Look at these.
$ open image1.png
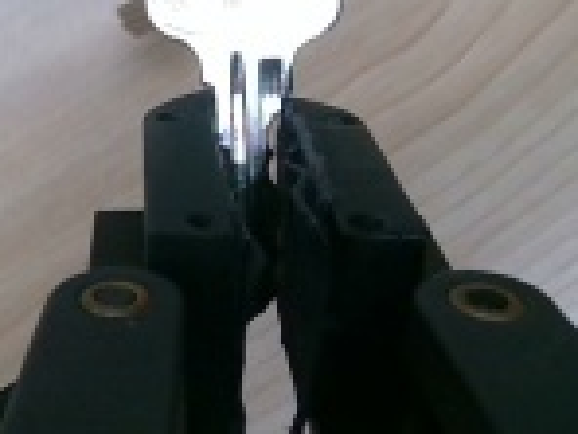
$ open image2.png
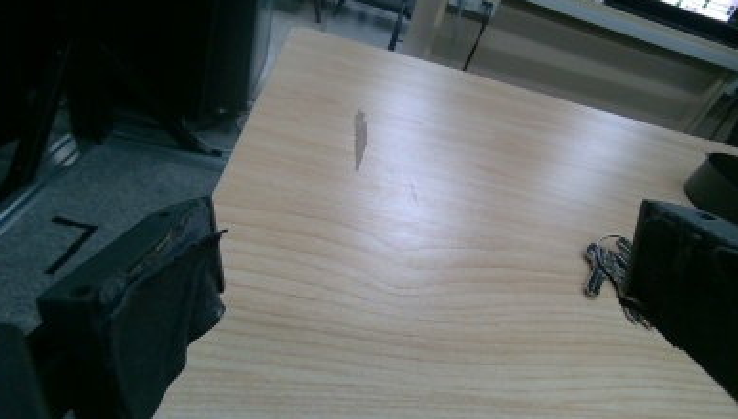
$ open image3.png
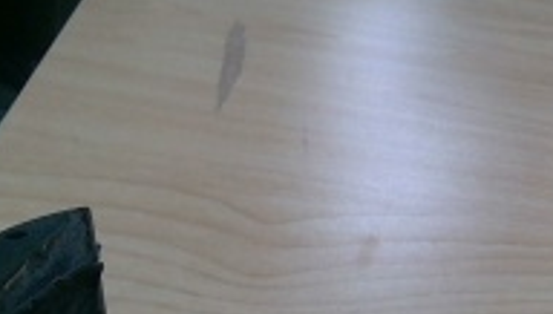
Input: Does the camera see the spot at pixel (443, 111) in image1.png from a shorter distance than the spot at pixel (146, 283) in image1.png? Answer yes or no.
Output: No
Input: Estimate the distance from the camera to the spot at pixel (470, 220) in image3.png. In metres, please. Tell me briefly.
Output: Roughly 0.219m.
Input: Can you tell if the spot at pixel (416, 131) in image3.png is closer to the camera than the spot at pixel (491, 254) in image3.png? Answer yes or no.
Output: No
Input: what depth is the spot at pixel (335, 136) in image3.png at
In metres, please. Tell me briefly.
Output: Looks like 0.251m.
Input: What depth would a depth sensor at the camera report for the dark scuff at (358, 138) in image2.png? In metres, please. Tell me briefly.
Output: Its depth is about 0.283m.
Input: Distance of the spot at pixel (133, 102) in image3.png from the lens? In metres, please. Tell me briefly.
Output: Estimated at 0.250m.
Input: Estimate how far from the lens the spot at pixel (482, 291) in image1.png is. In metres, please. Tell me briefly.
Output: It's 0.081m away.
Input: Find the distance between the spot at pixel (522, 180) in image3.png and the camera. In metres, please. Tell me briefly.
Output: 0.248m, roughly.
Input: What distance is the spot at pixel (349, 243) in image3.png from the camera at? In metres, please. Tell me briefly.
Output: Maybe 0.199m.
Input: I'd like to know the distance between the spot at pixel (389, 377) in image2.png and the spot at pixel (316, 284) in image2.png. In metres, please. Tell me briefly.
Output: ~0.048m
